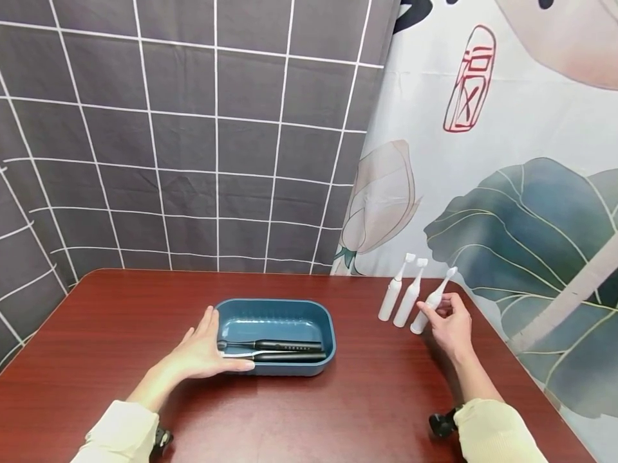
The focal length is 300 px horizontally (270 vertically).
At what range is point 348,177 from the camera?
2.221ft

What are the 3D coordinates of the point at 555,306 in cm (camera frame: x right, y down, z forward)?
(46.9, 15.9, 62.3)

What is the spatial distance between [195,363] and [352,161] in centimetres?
51.5

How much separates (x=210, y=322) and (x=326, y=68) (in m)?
0.560

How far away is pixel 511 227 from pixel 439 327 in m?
0.323

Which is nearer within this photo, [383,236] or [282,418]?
[282,418]

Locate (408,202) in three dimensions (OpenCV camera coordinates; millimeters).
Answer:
(230, -75, 730)

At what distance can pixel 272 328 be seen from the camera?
25.09 inches

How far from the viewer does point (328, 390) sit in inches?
21.89

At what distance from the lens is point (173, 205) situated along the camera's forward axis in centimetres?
66.2

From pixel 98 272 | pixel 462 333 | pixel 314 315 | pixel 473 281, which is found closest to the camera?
pixel 462 333

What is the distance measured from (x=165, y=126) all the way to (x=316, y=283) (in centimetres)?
55.0

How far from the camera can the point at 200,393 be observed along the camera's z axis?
0.515 m

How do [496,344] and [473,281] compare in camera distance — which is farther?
[473,281]

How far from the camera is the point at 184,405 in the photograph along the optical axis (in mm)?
493

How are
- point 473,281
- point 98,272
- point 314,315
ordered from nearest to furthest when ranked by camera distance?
point 314,315 → point 98,272 → point 473,281

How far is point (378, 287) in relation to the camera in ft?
2.709

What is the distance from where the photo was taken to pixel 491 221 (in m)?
0.777

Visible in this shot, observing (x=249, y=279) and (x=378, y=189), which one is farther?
(x=249, y=279)

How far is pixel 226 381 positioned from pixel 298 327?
0.182 meters

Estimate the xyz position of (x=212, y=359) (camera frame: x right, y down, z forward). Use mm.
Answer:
(-155, 230, 474)

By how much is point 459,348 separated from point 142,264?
0.730 metres

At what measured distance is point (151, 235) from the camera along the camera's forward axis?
69.8cm
